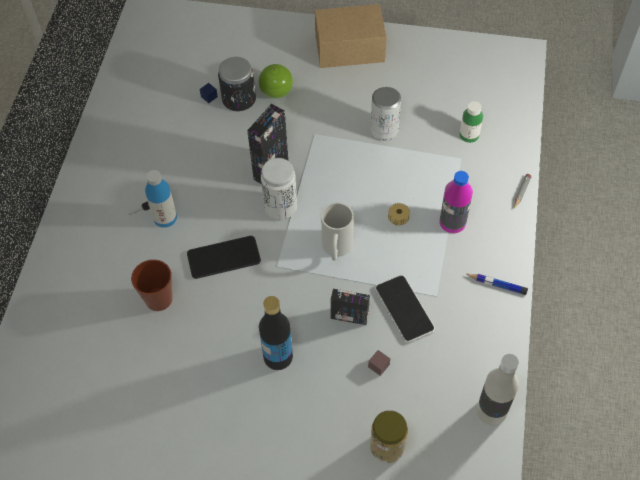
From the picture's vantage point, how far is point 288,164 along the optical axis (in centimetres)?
199.4

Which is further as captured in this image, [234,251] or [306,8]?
[306,8]

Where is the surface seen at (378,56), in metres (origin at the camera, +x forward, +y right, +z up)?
(2.310, 0.144, 0.450)

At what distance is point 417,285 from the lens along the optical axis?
6.542 feet

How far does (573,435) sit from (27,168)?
1.510m

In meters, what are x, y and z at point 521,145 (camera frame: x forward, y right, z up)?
(2.188, 0.468, 0.220)

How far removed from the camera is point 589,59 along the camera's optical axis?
123.54 inches

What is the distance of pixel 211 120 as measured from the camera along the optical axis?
224.2 centimetres

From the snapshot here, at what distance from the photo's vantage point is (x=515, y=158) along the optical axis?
2.168 meters

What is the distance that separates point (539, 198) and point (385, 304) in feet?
3.482

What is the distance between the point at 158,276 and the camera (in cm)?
196.8

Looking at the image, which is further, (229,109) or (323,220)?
(229,109)

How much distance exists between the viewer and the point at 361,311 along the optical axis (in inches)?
74.79

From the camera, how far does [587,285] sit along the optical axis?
268.5cm

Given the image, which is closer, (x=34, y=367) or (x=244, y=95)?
(x=34, y=367)

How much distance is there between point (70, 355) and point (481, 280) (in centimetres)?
86.5

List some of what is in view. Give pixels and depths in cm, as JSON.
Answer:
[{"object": "block", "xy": [208, 93], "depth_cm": 224.8}, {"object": "bottle", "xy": [275, 335], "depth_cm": 177.3}]

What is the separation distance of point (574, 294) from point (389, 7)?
1.237 metres
